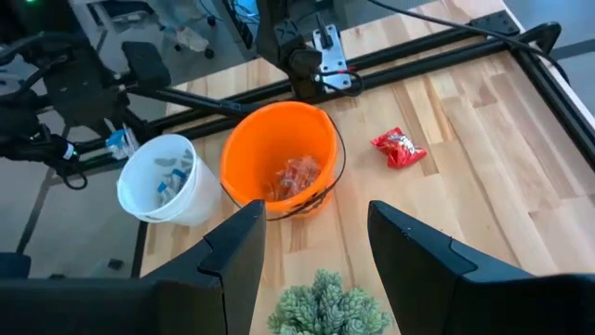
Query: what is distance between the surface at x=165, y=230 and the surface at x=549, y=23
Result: around 0.75 meters
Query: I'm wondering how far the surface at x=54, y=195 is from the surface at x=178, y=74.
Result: around 1.18 meters
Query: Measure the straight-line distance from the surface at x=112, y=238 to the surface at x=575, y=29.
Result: around 2.61 meters
